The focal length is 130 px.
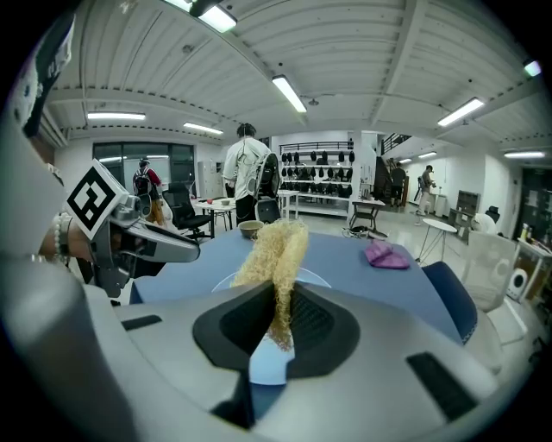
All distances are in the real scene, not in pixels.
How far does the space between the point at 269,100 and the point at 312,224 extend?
2954mm

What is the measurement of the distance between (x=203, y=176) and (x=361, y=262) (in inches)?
201.75

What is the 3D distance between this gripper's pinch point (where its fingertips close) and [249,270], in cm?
2.5

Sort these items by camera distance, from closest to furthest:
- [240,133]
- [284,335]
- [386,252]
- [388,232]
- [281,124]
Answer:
[284,335] → [386,252] → [240,133] → [388,232] → [281,124]

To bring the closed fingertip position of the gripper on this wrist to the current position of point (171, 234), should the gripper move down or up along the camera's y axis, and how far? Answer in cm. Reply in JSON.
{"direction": "up", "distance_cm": 2.6}

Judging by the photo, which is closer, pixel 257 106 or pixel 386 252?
pixel 386 252

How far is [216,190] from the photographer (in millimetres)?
4642

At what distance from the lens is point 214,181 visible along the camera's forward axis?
4512 millimetres

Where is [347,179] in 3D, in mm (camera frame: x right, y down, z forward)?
(1708, -932, 3040)

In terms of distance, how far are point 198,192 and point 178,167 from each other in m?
1.172

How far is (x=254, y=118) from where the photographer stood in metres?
3.087

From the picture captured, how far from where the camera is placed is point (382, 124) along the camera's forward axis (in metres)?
2.406

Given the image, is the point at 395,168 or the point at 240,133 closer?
the point at 240,133

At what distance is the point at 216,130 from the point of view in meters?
3.148

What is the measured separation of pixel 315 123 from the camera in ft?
10.767

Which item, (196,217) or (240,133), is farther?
(196,217)

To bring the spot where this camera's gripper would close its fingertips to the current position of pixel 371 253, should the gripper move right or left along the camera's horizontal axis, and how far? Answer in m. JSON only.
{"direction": "right", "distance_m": 0.307}

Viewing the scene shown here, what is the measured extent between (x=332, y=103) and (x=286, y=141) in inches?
88.61

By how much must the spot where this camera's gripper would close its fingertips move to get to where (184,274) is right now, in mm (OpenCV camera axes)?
(-266, 111, 193)

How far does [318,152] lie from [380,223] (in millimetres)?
2413

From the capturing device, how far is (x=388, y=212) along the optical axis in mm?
3381

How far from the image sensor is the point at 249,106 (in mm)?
2443

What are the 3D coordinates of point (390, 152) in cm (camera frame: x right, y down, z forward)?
(398.5, -232.4, 357.0)

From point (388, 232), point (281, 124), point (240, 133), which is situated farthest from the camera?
point (281, 124)

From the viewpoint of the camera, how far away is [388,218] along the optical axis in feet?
9.873

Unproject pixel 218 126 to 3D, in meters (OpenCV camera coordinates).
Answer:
(-1.854, -2.701, 3.215)

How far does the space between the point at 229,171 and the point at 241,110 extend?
2.668m
